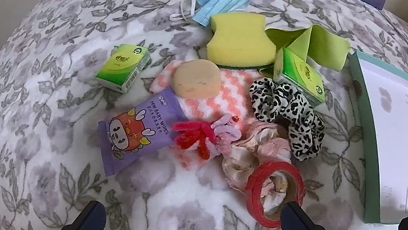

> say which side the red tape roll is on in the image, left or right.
Right.
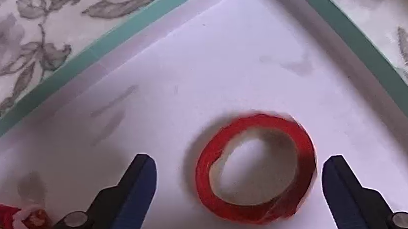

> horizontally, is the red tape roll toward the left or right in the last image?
Right.
